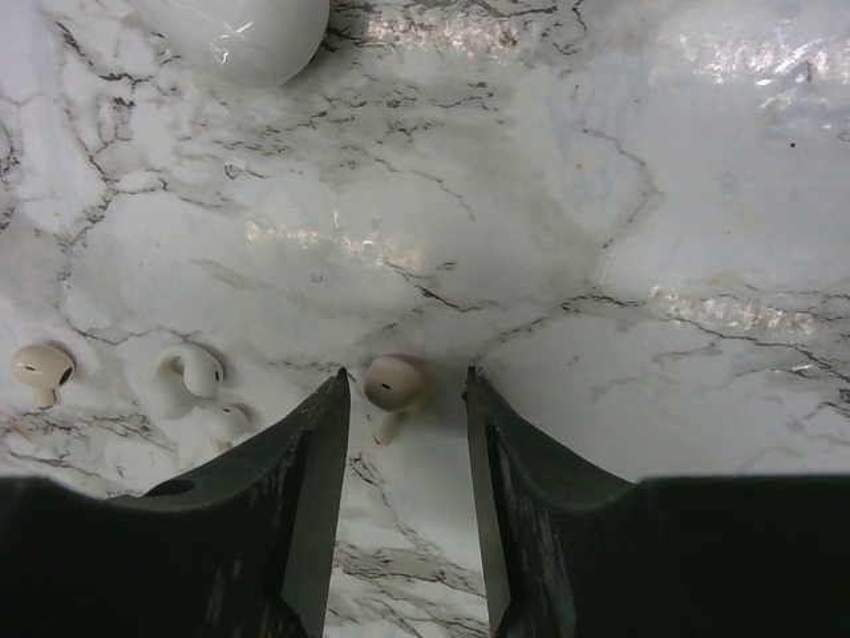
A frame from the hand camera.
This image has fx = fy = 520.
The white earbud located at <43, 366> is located fourteen centimetres from the end effector's fingertips.
